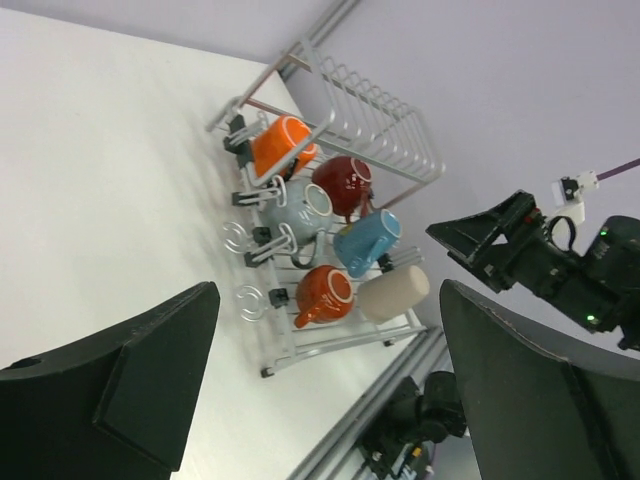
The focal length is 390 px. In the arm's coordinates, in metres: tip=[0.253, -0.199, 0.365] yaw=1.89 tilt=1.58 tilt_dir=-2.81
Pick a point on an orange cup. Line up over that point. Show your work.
Orange cup: pixel (325, 290)
Spot straight below the gripper: (68, 451)
Error right in the picture ≈ 0.212 m
Error up in the picture ≈ 0.218 m
Picture right, in the arm's axes = (cos(yaw), sin(yaw)) = (cos(1.89), sin(1.89)) = (-0.314, 0.949)
Picture up, in the arm's axes = (-sin(yaw), cos(yaw)) = (-0.949, -0.314)
Move = error right · picture right + error up · picture up = 0.212 · (-0.314, 0.949) + 0.218 · (-0.949, -0.314) = (-0.273, 0.133) m
Target = tip + move = (0.253, -0.199) + (-0.273, 0.133) = (-0.020, -0.066) m
Length of the move = √((-0.273)² + 0.133²) = 0.304 m
Lined up before moving (within 0.02 m)? 0.304 ≥ 0.02, so no
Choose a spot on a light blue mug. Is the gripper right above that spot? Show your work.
Light blue mug: pixel (307, 212)
Spot straight below the gripper: (68, 451)
Error right in the picture ≈ 0.148 m
Error up in the picture ≈ 0.302 m
Picture right, in the arm's axes = (cos(yaw), sin(yaw)) = (cos(1.89), sin(1.89)) = (-0.314, 0.949)
Picture up, in the arm's axes = (-sin(yaw), cos(yaw)) = (-0.949, -0.314)
Move = error right · picture right + error up · picture up = 0.148 · (-0.314, 0.949) + 0.302 · (-0.949, -0.314) = (-0.333, 0.046) m
Target = tip + move = (0.253, -0.199) + (-0.333, 0.046) = (-0.080, -0.153) m
Length of the move = √((-0.333)² + 0.046²) = 0.336 m
Lined up (within 0.02 m)? 0.336 ≥ 0.02, so no
